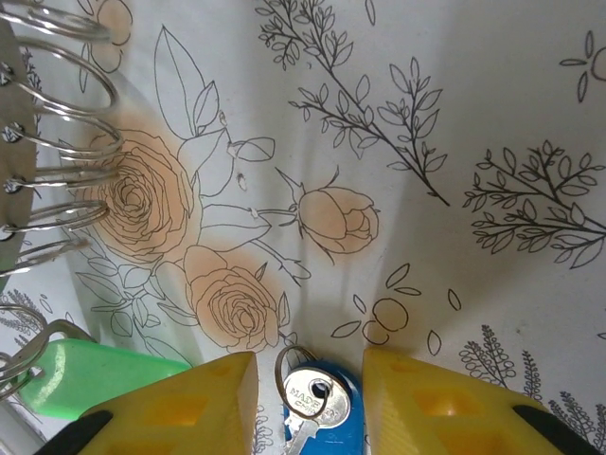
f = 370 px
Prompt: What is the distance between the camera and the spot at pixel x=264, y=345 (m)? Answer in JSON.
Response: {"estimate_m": 0.101}

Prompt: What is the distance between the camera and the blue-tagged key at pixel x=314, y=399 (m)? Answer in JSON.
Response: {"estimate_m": 0.097}

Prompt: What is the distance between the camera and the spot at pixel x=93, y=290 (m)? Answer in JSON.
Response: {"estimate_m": 0.115}

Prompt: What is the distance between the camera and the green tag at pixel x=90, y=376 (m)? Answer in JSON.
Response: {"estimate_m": 0.102}

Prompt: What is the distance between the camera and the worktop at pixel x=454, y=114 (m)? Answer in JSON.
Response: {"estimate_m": 0.073}

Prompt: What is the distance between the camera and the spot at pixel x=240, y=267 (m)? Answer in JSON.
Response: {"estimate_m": 0.097}

